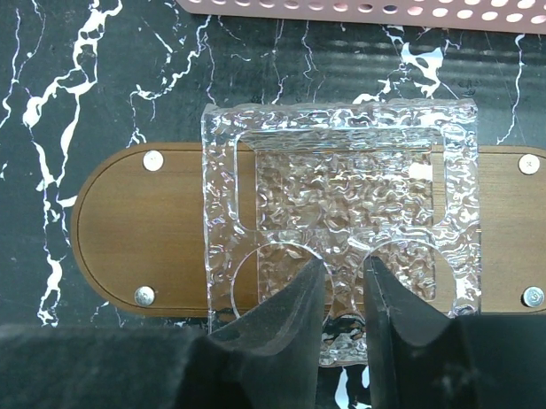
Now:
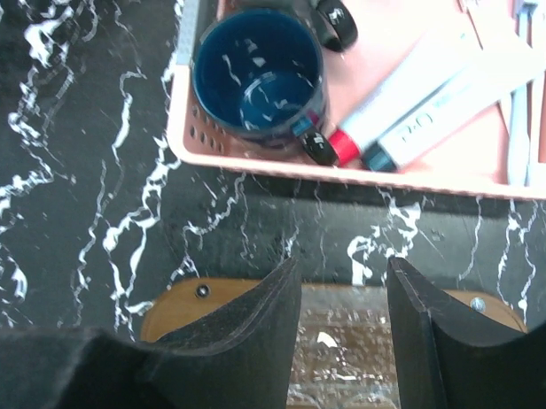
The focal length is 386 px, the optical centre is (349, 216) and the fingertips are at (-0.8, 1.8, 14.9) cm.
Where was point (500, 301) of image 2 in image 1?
out of view
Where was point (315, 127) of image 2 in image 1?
out of view
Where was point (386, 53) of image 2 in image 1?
out of view
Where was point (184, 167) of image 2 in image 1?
[128, 14]
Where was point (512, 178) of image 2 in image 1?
out of view
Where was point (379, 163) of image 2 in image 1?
out of view
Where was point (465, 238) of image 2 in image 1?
[503, 91]
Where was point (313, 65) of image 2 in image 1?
out of view
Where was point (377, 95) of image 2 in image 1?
out of view
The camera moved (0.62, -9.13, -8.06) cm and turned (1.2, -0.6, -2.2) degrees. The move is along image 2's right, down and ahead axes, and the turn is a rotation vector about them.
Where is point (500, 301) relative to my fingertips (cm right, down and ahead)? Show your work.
Same point in image 1: out of view, so can't triangulate
Estimated depth ≈ 30.0 cm
Right of the camera ≈ 11.9 cm
Down from the camera ≈ 6.7 cm
Offset = (right, down, depth) - fingertips = (11.9, 6.7, 30.0) - (-0.8, 1.8, 14.9) = (12.7, 4.9, 15.1) cm
If I closed now, would that point be between the fingertips? no
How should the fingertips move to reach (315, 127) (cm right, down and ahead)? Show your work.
Same point in image 1: out of view, so can't triangulate
Estimated depth ≈ 26.1 cm
Right of the camera = (x - centre x) * depth / focal length = (315 - 349) * 26.1 / 386 = -2.3 cm
Down from the camera = (y - centre y) * depth / focal length = (127 - 216) * 26.1 / 386 = -6.0 cm
Offset = (right, down, depth) - fingertips = (-2.3, -6.0, 26.1) - (-0.8, 1.8, 14.9) = (-1.5, -7.8, 11.2) cm
If I closed now, would that point be between the fingertips? no
